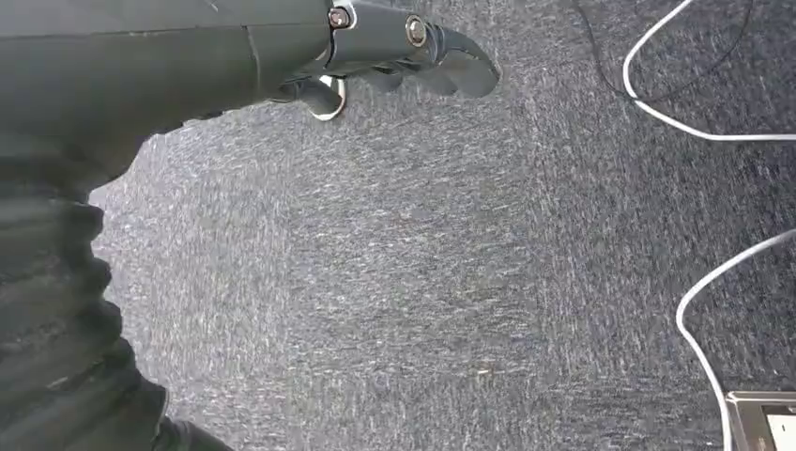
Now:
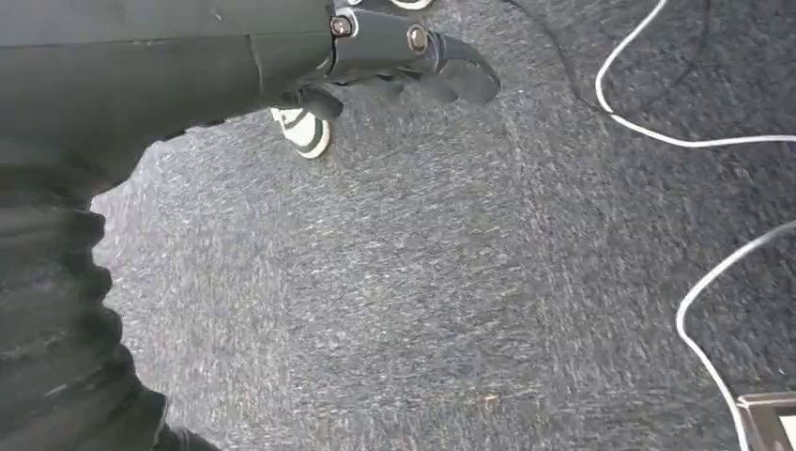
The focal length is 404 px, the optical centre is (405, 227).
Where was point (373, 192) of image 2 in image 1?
[383, 160]
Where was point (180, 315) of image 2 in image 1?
[184, 266]
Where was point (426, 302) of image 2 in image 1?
[428, 273]
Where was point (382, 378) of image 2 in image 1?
[378, 343]
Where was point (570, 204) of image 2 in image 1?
[582, 188]
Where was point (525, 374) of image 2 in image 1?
[519, 352]
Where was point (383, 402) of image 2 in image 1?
[377, 367]
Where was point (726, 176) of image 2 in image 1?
[746, 173]
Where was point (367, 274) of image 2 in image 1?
[371, 242]
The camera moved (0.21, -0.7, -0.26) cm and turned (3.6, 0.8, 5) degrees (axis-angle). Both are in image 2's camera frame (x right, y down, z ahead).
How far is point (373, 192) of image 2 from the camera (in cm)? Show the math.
In image 1: (383, 160)
Lens distortion: small
With the camera's turn undone = (383, 160) rotated by (-3.6, -0.8, -5) degrees = (373, 188)
Disparity in y = 188 − 192 = -4 px, too small to triangulate
Depth by eye ≈ 73.3 cm
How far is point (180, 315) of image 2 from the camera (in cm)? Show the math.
In image 1: (184, 266)
Lens distortion: small
With the camera's turn undone = (184, 266) rotated by (-3.6, -0.8, -5) degrees = (180, 312)
Disparity in y = 312 − 315 = -3 px, too small to triangulate
Depth by eye ≈ 85.5 cm
